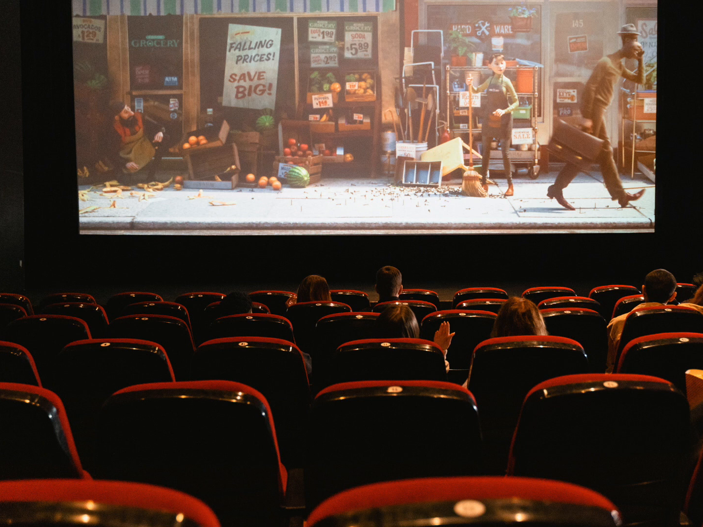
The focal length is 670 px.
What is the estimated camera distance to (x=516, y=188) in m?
8.80

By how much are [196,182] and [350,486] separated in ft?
25.8

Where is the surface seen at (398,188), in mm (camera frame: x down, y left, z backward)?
(-999, -627, -8809)

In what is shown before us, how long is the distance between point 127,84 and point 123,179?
124 centimetres

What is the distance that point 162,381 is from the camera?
2274 mm

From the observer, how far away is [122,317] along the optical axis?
3472 mm

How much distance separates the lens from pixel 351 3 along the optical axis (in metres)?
8.57

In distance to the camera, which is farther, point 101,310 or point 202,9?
point 202,9

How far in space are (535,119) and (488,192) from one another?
1132 millimetres

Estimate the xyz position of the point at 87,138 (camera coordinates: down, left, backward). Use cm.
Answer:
(-167, 350, -903)

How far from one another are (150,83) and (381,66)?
3019mm

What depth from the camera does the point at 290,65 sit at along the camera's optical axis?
871 cm

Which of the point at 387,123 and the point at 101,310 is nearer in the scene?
the point at 101,310

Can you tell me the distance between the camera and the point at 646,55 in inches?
343

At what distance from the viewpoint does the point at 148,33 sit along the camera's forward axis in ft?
28.6

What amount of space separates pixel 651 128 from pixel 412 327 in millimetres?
7344

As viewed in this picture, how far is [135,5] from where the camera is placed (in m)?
8.69

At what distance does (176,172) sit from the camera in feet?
29.2

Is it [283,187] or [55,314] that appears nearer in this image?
[55,314]

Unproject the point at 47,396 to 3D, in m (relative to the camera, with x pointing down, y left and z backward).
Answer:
(0.28, 0.63, -1.42)

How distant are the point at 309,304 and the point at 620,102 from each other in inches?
257
